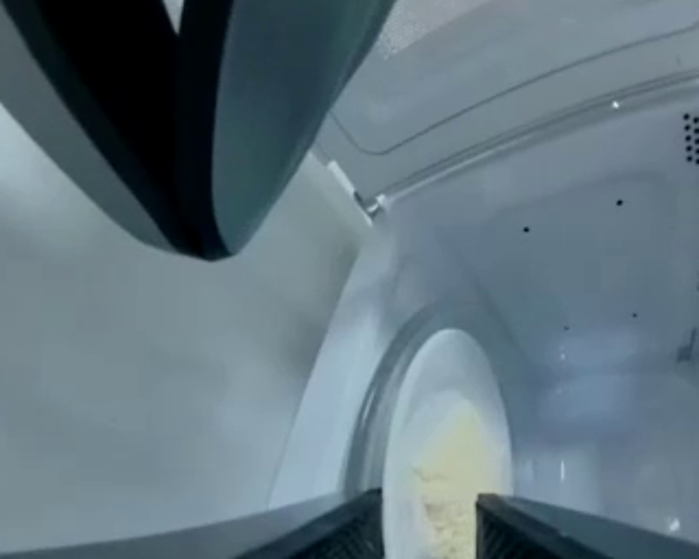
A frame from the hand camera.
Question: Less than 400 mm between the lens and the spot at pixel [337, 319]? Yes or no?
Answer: yes

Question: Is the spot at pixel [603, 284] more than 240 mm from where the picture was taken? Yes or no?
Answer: no

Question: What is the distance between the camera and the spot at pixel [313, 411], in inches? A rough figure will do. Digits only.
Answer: 6

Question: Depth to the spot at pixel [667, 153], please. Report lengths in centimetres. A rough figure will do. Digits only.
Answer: 11

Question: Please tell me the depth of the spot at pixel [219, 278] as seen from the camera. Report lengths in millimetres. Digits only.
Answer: 155

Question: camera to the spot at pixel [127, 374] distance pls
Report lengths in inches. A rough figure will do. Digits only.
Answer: 4

